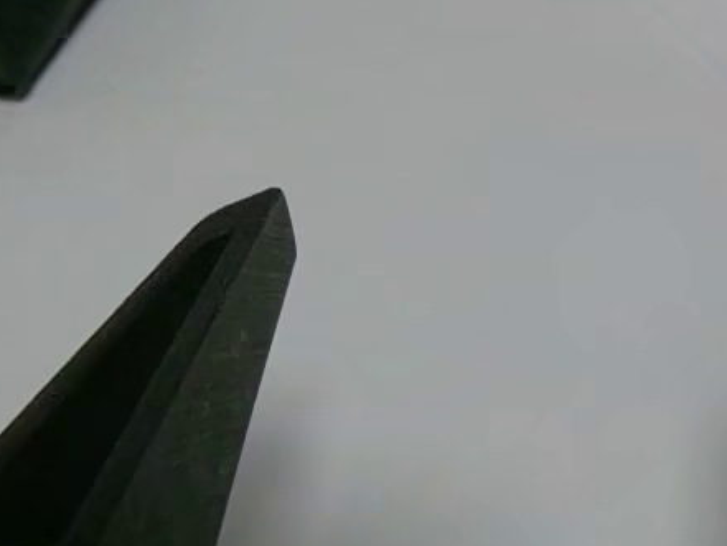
What's the camera depth reading for point (533, 50) in inches? Use a full sentence.
=> The range from the camera to point (533, 50) is 11.1 inches.
Estimate the camera's range to point (518, 210). Use inches. Use a full sentence.
=> The camera depth at point (518, 210) is 9.8 inches.
Estimate the distance between the camera and point (307, 73). Use inches. Use a full sentence.
=> The estimated depth of point (307, 73) from the camera is 11.3 inches.
Point (345, 216) or point (338, 508): which one is nearer the camera? Use a full sentence.
=> Of point (345, 216) and point (338, 508), the one in front from the camera's view is point (338, 508).
Point (620, 536) or point (663, 127), which one's closer? Use a full sentence.
=> Comparing point (663, 127) and point (620, 536), the smaller distance from the camera belongs to point (620, 536).
Now find how far point (518, 210) is from point (663, 127). Use inches. Use a full sentence.
=> The distance of point (663, 127) from point (518, 210) is about 1.8 inches.
